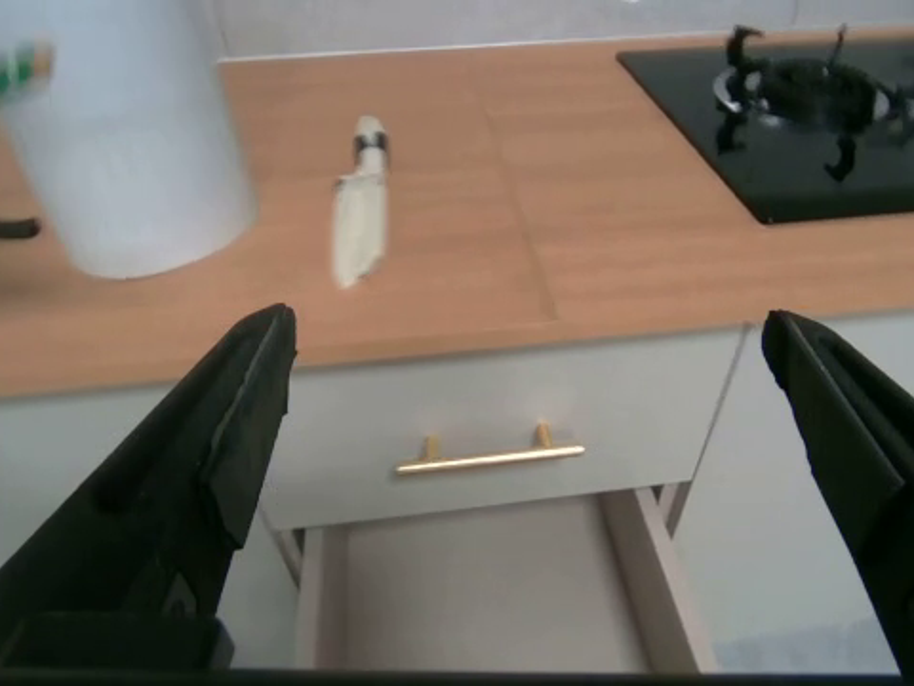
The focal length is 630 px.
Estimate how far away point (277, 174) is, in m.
0.496
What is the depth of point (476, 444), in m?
0.439
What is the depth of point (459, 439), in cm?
43.2
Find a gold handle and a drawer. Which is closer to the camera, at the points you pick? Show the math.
Gold handle: pixel (543, 450), depth ≈ 42.4 cm
Drawer: pixel (536, 587), depth ≈ 58.3 cm
Compare the depths: 42.4 < 58.3
Answer: gold handle
